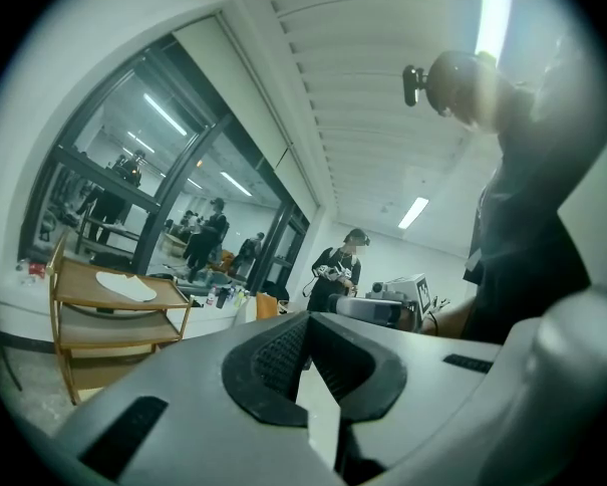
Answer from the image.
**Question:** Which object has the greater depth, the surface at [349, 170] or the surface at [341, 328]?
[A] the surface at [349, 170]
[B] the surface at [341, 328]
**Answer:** A

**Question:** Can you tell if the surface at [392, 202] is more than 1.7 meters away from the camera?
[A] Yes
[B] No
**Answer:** A

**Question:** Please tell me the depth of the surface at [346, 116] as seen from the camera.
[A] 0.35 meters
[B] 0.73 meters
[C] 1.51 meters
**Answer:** C

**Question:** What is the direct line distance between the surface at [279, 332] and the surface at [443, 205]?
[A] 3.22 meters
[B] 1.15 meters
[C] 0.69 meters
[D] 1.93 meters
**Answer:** A

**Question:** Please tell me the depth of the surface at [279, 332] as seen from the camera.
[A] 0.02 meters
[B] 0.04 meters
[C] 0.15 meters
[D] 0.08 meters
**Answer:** D

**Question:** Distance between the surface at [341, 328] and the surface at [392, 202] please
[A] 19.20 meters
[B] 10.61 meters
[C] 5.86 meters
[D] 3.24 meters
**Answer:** D

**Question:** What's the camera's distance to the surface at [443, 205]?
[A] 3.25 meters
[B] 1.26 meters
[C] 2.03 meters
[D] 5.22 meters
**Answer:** C

